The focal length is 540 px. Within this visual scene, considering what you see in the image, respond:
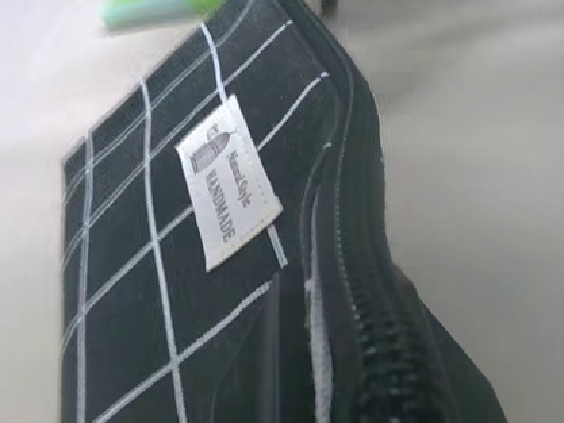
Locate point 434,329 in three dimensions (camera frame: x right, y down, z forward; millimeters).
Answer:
(21, 16, 71)

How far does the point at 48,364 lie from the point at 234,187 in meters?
0.090

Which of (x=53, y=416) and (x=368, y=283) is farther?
(x=53, y=416)

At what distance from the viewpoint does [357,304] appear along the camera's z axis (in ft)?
0.208

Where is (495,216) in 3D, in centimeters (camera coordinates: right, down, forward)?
(5.4, 0.1, 13.5)

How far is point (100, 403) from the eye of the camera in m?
0.135

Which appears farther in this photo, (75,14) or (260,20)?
(75,14)

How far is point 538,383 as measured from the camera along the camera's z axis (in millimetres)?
105

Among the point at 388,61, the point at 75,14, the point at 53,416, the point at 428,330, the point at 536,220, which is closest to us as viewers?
the point at 428,330

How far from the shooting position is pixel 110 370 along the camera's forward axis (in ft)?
0.457

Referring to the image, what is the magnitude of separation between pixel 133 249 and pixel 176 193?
0.021m

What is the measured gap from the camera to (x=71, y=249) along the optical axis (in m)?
0.193

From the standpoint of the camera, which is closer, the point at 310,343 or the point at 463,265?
the point at 310,343

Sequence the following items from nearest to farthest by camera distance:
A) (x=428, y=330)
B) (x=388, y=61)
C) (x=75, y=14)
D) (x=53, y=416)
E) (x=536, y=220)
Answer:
(x=428, y=330) → (x=536, y=220) → (x=53, y=416) → (x=388, y=61) → (x=75, y=14)

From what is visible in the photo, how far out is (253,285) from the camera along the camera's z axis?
11.6 cm

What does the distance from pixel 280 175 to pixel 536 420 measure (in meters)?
0.074

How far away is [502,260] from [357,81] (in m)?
0.054

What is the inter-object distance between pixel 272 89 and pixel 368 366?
0.101m

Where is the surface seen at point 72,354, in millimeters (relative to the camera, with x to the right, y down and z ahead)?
(-63, 43, 158)

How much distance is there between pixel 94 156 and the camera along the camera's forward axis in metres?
0.220

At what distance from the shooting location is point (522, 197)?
0.135 meters

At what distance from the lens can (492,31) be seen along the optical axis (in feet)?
0.593
